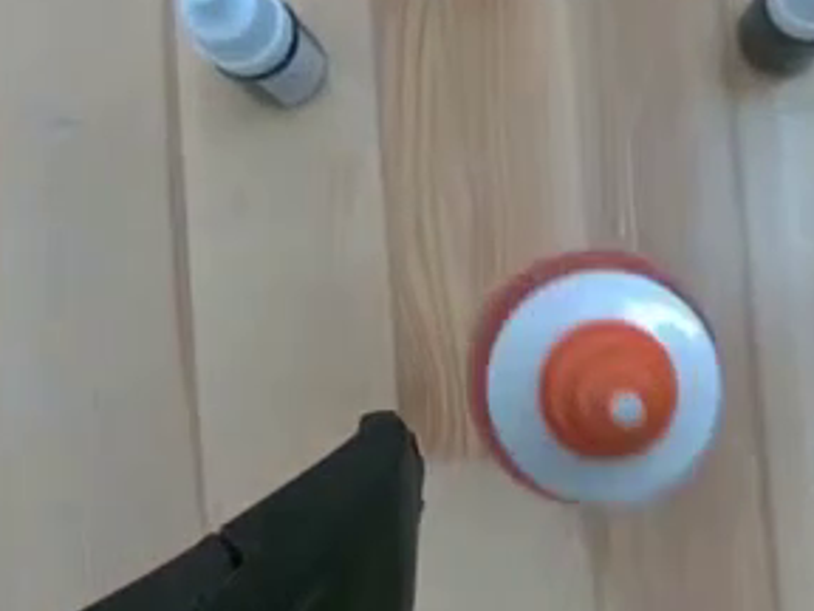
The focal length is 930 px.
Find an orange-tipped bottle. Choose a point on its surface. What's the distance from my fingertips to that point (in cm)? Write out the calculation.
Where the fingertips would meet: at (626, 448), depth ≈ 10.9 cm
Orange-tipped bottle: at (594, 346), depth ≈ 9.9 cm
Forward = object depth - fingertip depth = 9.9 - 10.9 = -1.0 cm
Right of the fingertips ≈ -0.4 cm
Down from the fingertips ≈ -1.3 cm
Total distance = √(forward² + right² + down²) = √((-1.0)² + (-0.4)² + (-1.3)²) = 1.7 cm
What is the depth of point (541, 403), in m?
0.103
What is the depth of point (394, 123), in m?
0.204
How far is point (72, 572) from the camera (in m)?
0.201
